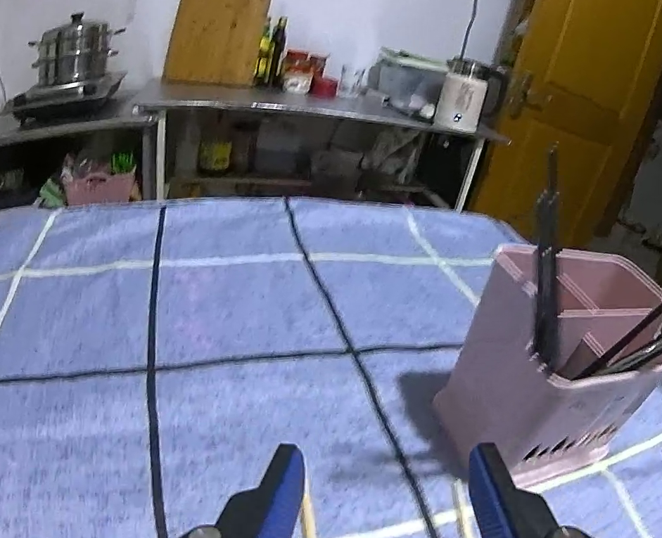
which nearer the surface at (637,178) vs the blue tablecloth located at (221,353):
blue tablecloth located at (221,353)
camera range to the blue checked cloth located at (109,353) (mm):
310
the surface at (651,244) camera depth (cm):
310.5
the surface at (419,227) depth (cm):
59.1
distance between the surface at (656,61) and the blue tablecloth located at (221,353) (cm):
212.8
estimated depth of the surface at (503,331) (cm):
24.3
